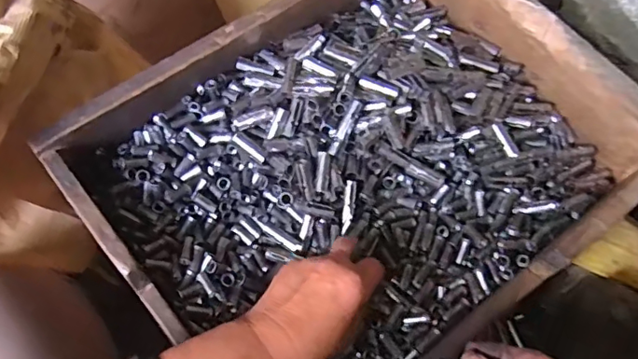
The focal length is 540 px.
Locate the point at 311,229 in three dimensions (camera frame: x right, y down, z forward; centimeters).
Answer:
(-0.9, 4.8, 50.5)

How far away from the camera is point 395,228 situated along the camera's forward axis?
20.54 inches

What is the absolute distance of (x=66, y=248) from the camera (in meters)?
0.510

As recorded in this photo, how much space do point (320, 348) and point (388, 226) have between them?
163mm

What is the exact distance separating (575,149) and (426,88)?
0.156m

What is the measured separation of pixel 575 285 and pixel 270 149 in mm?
326

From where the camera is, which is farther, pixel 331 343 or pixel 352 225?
pixel 352 225

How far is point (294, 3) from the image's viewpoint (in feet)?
1.718

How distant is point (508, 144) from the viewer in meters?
0.529

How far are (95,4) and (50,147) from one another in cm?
70.9

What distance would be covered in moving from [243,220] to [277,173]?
5.5 cm

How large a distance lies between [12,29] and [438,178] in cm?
39.0

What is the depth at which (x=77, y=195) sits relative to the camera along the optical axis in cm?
42.9

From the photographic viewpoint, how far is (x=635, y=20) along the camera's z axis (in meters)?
0.600

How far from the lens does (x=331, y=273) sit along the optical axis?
1.353 feet

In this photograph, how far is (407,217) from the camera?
53.0 cm

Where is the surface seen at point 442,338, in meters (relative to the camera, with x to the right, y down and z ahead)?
(0.101, 0.133, 0.458)

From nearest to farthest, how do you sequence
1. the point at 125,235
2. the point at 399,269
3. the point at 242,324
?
1. the point at 242,324
2. the point at 125,235
3. the point at 399,269

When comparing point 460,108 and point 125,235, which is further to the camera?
point 460,108

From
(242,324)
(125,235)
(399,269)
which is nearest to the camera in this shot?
(242,324)

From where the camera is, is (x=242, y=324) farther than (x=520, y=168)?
No

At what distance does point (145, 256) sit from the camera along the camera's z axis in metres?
0.448

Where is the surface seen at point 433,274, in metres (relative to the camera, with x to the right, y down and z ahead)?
(0.103, 0.088, 0.506)
